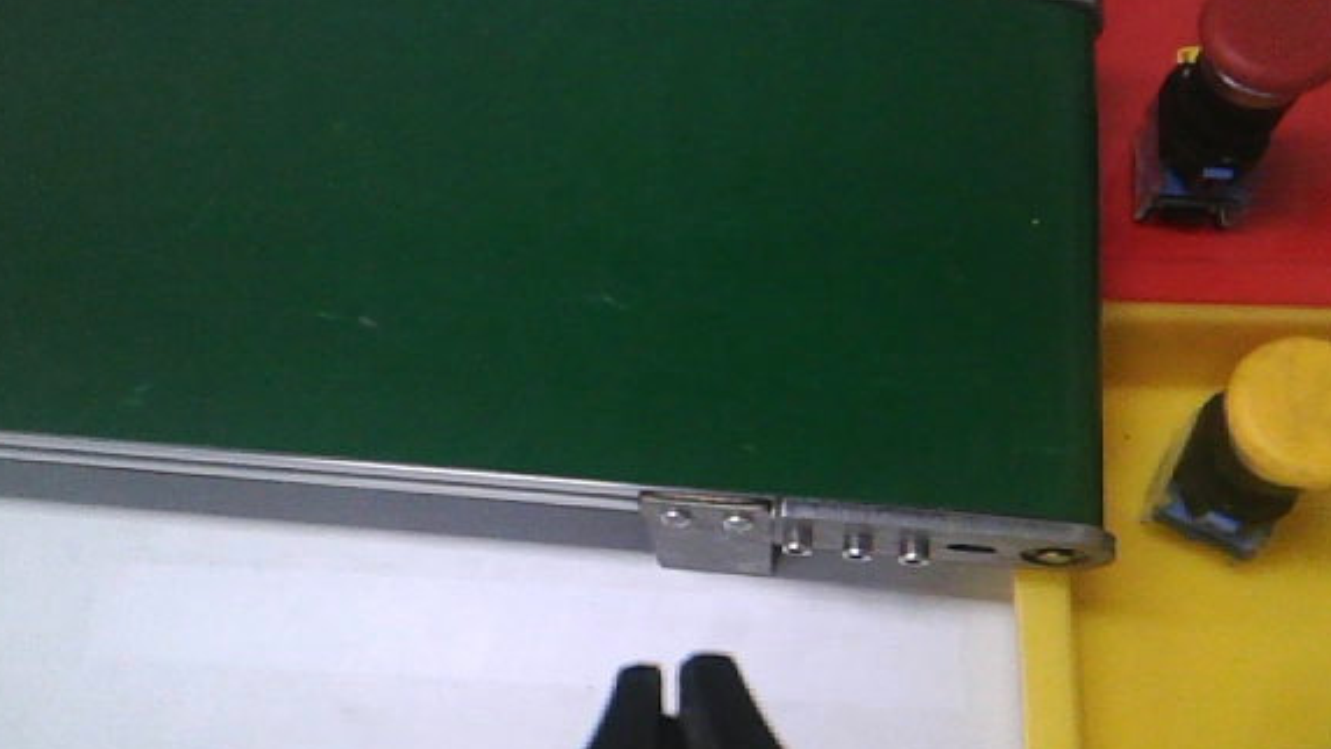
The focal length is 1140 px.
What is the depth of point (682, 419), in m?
0.284
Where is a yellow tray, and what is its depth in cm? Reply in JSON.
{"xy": [1194, 668], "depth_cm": 32.3}
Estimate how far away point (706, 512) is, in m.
0.283
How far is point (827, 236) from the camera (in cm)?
29.8
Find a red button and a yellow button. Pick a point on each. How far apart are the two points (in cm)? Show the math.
Red button: at (1271, 29), depth: about 30.0 cm
Yellow button: at (1313, 408), depth: about 26.7 cm
Offset in the image plane: about 9.9 cm
Depth offset = 30.0 - 26.7 = 3.3 cm
Straight-line distance = sqrt(offset in the image plane^2 + depth offset^2) = sqrt(9.9^2 + 3.3^2) = 10.4 cm
